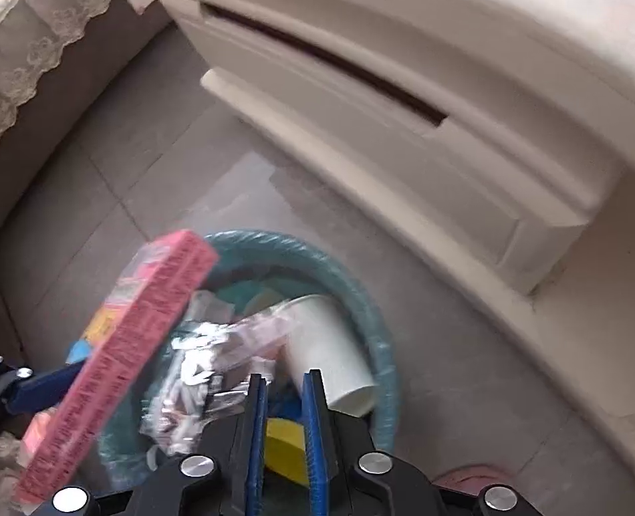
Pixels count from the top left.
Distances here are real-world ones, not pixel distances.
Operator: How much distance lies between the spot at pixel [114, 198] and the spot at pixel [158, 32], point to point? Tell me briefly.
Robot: About 16.8 inches.
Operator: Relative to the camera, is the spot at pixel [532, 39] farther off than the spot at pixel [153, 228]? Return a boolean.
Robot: false
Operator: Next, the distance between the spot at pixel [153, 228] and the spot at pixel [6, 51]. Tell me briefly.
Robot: Looks like 17.5 inches.
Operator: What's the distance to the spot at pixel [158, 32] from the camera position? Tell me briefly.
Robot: Roughly 31.3 inches from the viewpoint.
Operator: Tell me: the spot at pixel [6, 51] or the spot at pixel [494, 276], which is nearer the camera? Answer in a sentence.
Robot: The spot at pixel [494, 276] is closest.
